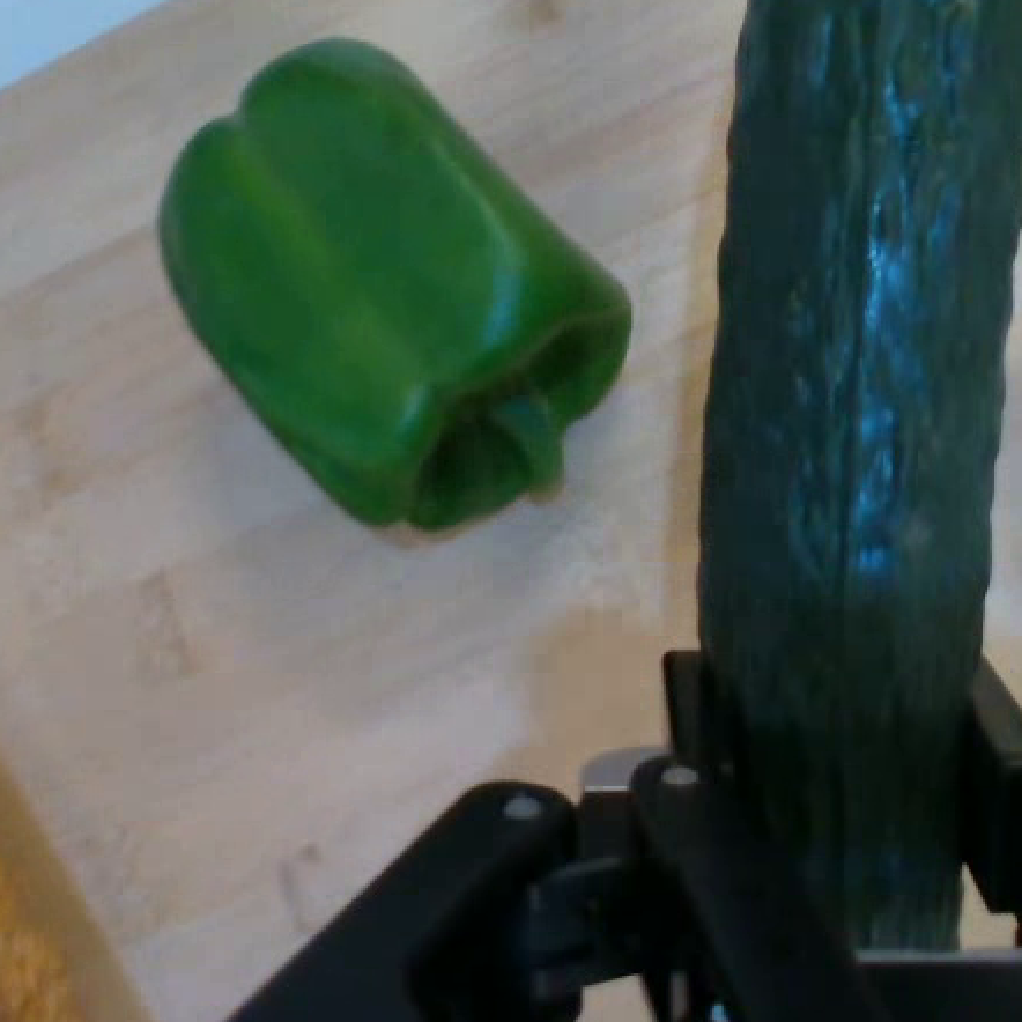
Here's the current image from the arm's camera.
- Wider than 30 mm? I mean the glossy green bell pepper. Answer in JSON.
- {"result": true}
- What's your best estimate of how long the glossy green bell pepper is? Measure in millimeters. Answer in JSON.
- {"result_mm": 93}
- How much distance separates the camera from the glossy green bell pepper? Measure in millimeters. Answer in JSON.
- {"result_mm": 243}
